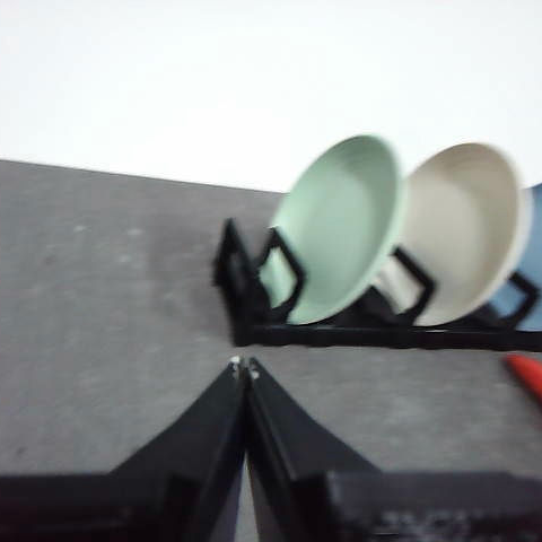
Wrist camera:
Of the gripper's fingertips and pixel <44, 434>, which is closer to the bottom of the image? Pixel <44, 434> is closer to the bottom edge than the gripper's fingertips.
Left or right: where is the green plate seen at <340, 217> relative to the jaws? Should be right.
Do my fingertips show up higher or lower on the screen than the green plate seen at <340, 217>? The fingertips are lower in the picture.
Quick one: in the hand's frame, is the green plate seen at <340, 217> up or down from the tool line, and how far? Move 62 millimetres down.
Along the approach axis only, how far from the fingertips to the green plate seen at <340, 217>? It's 404 millimetres.
